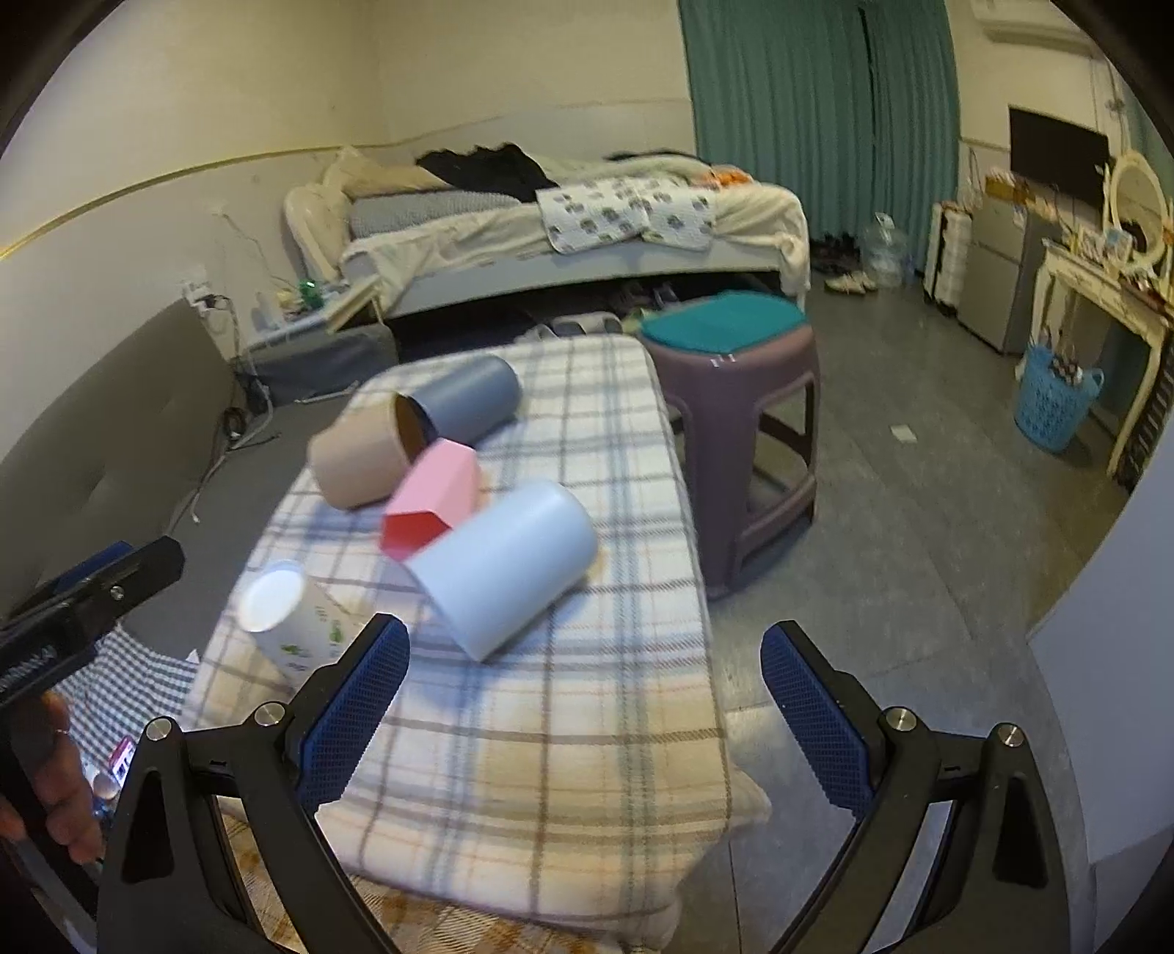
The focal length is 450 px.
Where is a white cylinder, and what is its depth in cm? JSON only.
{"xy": [491, 574], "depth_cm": 22.8}
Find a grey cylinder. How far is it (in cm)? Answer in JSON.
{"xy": [475, 398], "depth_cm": 39.6}
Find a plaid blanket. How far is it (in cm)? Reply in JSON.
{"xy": [556, 780], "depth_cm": 19.5}
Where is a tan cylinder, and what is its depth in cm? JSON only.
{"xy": [356, 459], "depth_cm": 33.2}
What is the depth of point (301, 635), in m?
0.199
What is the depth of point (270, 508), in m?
0.733
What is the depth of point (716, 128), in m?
2.308
